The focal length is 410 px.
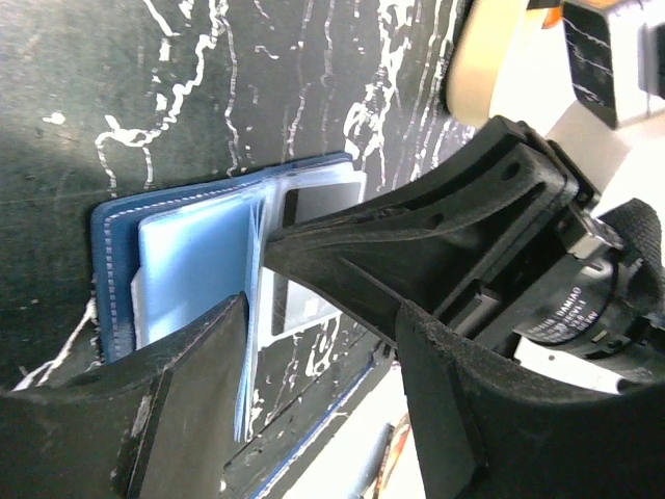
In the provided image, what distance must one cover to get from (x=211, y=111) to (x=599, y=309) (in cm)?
16.9

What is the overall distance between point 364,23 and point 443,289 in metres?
0.14

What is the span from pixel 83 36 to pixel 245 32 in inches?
2.34

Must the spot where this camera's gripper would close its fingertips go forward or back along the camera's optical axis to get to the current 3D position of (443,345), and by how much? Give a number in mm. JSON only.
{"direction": "back", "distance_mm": 53}

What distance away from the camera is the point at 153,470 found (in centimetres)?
6.9

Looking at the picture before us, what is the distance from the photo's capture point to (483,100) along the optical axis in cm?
33.3

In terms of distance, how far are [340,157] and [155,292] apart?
0.440ft

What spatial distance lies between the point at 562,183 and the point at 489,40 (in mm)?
245

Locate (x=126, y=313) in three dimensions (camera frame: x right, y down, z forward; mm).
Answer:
(-69, 21, 141)

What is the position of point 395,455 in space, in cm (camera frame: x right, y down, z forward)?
(15.0, 43.4, 86.4)

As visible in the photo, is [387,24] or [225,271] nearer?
[225,271]

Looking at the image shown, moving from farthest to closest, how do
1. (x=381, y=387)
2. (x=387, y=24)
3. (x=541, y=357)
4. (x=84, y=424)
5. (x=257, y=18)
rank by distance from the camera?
(x=381, y=387)
(x=541, y=357)
(x=387, y=24)
(x=257, y=18)
(x=84, y=424)

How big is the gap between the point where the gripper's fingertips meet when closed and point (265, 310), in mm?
71

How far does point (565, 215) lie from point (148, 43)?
0.459 feet

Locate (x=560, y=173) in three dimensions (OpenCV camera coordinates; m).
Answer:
(0.079, -0.026, 0.135)

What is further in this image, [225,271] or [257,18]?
[225,271]

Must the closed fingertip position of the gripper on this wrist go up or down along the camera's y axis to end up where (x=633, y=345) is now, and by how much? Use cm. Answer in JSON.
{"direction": "down", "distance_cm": 2.0}

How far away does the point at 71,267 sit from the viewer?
0.394 feet

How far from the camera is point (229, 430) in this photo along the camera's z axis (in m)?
0.12

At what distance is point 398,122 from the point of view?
0.29m

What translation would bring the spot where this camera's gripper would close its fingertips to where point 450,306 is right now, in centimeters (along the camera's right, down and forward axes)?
(5.1, 0.2, 1.2)

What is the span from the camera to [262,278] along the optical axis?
0.20 m

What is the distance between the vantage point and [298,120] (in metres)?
0.19

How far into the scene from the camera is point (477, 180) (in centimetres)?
13.9

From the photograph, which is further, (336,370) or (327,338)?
(336,370)

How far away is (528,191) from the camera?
0.13 m

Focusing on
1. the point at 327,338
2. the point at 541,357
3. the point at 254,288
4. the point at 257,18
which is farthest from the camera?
the point at 541,357
